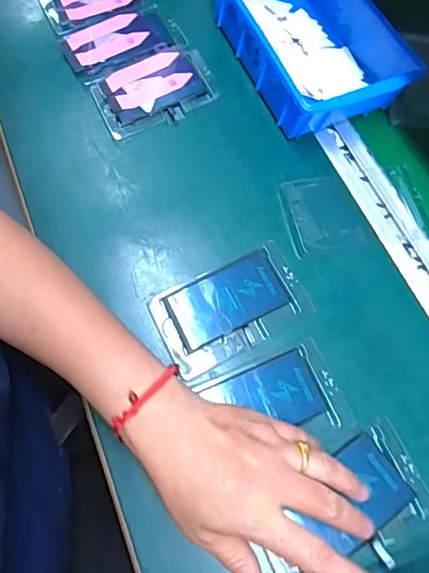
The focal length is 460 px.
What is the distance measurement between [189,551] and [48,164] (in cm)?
34.5

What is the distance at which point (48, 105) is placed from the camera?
1.462ft

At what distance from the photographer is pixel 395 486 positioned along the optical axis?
399mm

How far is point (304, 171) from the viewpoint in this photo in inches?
17.75

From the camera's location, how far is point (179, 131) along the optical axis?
0.45 m

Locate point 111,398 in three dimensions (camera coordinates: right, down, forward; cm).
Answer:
(-7.1, 6.7, 31.9)

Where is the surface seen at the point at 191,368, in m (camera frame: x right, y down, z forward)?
(-0.024, 0.059, 0.402)

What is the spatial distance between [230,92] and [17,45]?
25.1 cm

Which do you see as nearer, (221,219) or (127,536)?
(127,536)

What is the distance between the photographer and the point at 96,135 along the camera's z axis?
1.443ft

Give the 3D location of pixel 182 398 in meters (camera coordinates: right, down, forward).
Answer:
(-0.025, 0.068, 0.332)

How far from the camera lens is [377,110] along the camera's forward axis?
0.48 metres

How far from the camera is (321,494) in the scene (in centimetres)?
33.1

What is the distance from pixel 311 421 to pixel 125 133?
30.7cm

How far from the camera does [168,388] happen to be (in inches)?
13.06

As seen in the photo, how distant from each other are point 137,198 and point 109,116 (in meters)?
0.10

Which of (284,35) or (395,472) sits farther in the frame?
(284,35)

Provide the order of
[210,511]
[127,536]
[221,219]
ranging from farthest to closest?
1. [221,219]
2. [127,536]
3. [210,511]

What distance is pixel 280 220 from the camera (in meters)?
0.44

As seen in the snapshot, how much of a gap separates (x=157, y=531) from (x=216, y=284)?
0.19 metres

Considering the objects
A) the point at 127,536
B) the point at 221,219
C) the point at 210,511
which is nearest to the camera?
the point at 210,511

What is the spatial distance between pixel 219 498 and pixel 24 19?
51.1cm
